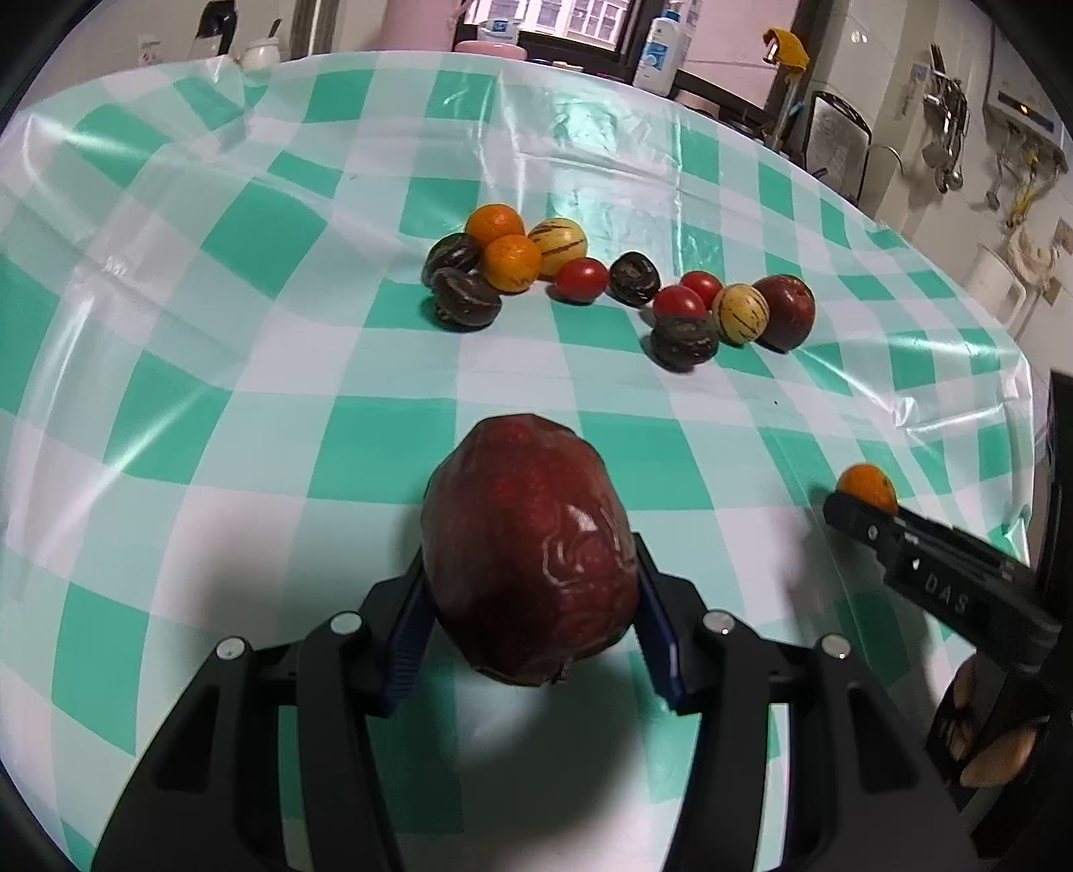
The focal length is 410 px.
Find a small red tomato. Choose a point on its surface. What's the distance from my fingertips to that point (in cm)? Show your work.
Where the fingertips would meet: pixel (534, 548), depth: about 13.1 cm
Small red tomato: pixel (583, 277), depth: about 25.4 cm
Forward = object depth - fingertip depth = 25.4 - 13.1 = 12.3 cm
Right of the fingertips: about 3.2 cm
Down from the fingertips: about -14.2 cm
Total distance = sqrt(forward^2 + right^2 + down^2) = sqrt(12.3^2 + 3.2^2 + (-14.2)^2) = 19.1 cm
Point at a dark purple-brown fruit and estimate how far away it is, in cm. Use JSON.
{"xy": [527, 543], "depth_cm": 7.9}
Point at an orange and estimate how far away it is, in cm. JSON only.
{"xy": [512, 258], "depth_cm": 24.0}
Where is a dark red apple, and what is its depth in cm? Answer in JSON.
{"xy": [791, 304], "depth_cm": 26.9}
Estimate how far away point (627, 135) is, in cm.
28.7
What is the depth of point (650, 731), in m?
0.10
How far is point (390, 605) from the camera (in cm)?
8.5
